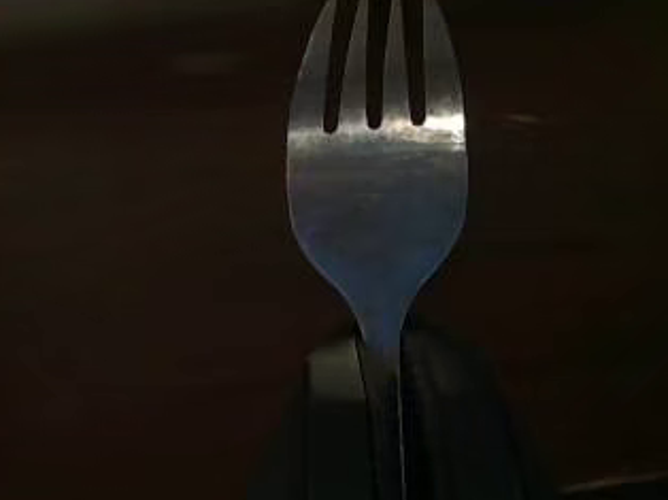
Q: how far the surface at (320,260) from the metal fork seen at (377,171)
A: It's about 0.016 m.
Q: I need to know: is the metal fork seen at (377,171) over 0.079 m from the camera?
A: Yes
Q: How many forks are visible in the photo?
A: There is one fork visible.
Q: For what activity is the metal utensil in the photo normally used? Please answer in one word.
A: Eating
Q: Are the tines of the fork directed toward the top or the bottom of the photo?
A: Toward the top
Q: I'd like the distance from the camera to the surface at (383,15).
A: I'd say 0.143 m.
